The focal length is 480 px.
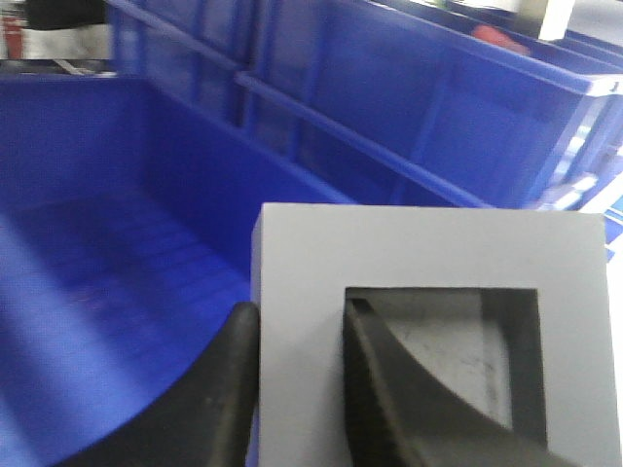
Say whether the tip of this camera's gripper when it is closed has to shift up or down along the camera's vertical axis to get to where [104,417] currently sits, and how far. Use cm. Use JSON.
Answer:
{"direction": "down", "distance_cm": 13.5}

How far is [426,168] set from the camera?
23.26 inches

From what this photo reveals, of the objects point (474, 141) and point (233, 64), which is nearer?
point (474, 141)

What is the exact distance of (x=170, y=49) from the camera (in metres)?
0.904

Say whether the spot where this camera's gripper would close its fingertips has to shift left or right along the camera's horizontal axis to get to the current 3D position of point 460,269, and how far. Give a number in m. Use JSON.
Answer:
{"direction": "right", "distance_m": 0.037}

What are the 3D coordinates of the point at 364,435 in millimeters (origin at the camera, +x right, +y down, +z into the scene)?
(13, 44, 95)

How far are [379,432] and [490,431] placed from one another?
0.069 feet

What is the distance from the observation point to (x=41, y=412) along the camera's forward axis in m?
0.378

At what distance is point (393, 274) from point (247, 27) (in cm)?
72.2

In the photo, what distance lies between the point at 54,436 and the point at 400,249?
365 mm

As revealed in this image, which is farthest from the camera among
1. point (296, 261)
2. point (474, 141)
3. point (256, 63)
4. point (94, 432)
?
point (256, 63)

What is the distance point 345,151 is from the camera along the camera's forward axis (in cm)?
66.7

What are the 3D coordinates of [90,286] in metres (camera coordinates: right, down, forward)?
(-0.222, 0.080, 0.513)

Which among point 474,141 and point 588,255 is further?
point 474,141

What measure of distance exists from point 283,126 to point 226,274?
27.5 cm

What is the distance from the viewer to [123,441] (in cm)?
6.3

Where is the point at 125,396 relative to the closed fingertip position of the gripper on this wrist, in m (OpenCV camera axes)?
(-0.147, 0.126, 0.286)

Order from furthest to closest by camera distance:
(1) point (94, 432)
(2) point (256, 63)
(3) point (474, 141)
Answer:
1. (2) point (256, 63)
2. (3) point (474, 141)
3. (1) point (94, 432)

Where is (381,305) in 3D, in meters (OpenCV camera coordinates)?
(0.020, 0.023, 0.116)

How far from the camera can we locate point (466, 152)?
54.8 cm

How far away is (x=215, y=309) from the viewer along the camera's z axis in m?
0.522

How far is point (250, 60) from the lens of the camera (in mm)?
771

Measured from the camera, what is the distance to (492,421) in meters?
0.071

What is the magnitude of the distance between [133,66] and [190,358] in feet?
2.397

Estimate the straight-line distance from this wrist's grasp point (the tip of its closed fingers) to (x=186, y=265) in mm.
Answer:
480

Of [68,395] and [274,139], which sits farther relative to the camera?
[274,139]
